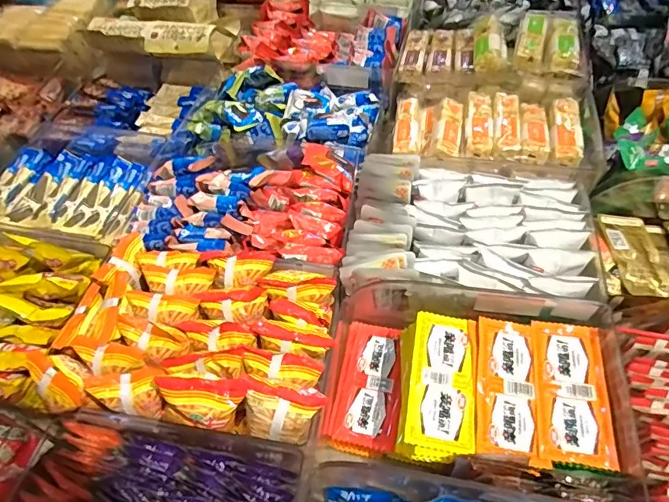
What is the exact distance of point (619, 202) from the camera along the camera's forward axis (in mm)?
643

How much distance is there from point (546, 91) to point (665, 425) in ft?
1.702

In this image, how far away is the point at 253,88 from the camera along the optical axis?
2.529ft

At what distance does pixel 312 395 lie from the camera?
1.401 ft

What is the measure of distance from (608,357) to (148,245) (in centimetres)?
52.8

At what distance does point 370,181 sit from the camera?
23.63 inches

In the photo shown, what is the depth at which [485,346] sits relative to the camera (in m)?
0.486

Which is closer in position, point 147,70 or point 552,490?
point 552,490

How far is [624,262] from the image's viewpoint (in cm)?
56.1

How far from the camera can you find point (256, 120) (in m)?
0.684

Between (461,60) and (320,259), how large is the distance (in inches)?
19.15

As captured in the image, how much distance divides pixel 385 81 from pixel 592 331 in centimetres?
49.6

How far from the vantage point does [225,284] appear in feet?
1.662

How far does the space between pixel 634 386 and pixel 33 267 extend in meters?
0.688

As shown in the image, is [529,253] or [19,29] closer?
[529,253]

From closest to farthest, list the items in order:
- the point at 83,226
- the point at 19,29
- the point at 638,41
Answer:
the point at 83,226, the point at 638,41, the point at 19,29

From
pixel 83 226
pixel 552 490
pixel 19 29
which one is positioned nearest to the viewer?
pixel 552 490

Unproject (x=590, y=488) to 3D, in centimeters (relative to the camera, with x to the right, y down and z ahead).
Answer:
(21.6, 20.1, 38.8)

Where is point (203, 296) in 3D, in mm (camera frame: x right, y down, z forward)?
(-141, 49, 493)

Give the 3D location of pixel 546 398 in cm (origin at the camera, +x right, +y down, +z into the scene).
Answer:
(21.0, 14.6, 45.4)

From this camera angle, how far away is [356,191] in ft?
1.998

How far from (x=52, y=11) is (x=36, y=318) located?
687mm

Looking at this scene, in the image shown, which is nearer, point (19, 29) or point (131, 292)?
point (131, 292)
